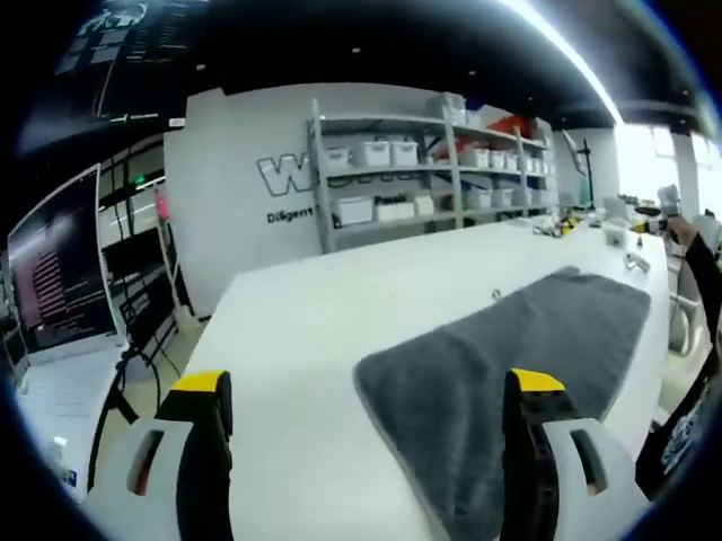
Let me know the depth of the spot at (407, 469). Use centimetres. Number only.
17.0

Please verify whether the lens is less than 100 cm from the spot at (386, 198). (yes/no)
no

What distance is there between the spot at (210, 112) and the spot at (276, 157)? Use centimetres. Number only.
107.1

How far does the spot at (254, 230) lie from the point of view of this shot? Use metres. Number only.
2.438

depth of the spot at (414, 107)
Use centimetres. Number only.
276.0

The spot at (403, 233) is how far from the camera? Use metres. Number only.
2.997

